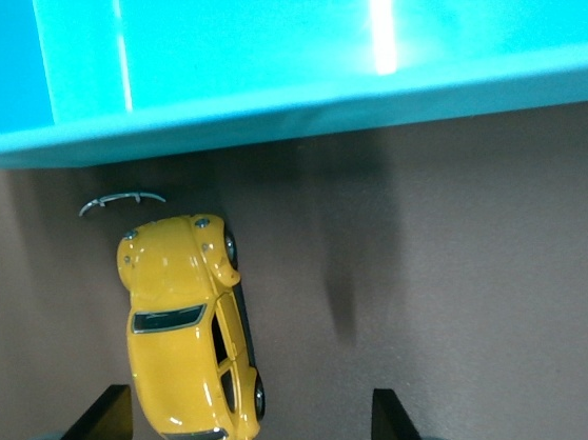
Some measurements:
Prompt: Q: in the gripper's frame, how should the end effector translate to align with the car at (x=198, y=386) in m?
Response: 0.020 meters left; 0.013 meters up

